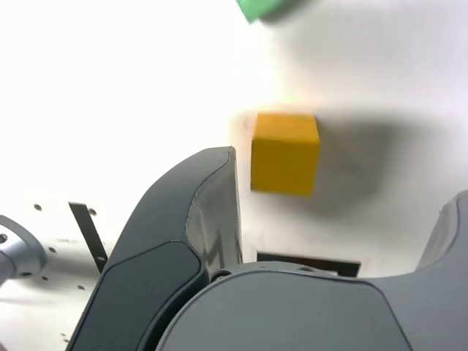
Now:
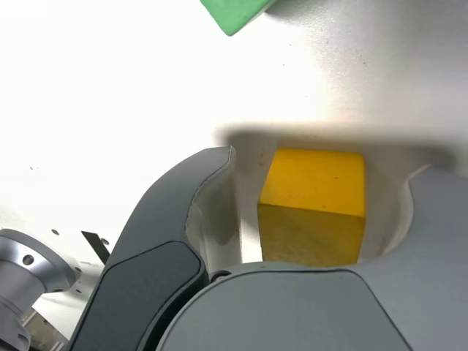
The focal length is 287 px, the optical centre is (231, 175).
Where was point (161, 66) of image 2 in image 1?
[179, 48]
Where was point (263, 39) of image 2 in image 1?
[256, 34]
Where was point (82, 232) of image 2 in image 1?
[70, 204]
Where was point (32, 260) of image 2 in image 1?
[5, 239]
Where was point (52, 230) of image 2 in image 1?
[34, 205]
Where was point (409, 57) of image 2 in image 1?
[343, 51]
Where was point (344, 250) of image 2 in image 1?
[308, 170]
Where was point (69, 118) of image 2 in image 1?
[87, 88]
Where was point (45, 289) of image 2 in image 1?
[13, 273]
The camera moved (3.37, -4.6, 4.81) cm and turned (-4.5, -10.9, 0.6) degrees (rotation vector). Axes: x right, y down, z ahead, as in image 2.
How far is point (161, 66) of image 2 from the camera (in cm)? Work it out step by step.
Same point in image 1: (179, 48)
Lens distortion: small
Without the rotation = (179, 48) rotated by (4.5, 10.9, -0.6) degrees = (232, 23)
Shift in x = 232 - 161 = 71 px
Pixels from centre = 232 - 231 = 1 px
Depth = (focal length * move right - pixels from centre * move ahead) / shift = (287 * 3.37 - 1 * 4.81) / 71 = (967.19 - 4.81) / 71 = 962.38 / 71 = 13.6 cm
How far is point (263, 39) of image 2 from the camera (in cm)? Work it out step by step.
Same point in image 1: (256, 34)
Lens distortion: small
Without the rotation = (256, 34) rotated by (4.5, 10.9, -0.6) degrees = (313, -2)
Shift in x = 313 - 263 = 50 px
Pixels from centre = 313 - 231 = 82 px
Depth = (focal length * move right - pixels from centre * move ahead) / shift = (287 * 3.37 - 82 * 4.81) / 50 = (967.19 - 394.42) / 50 = 572.77 / 50 = 11.5 cm
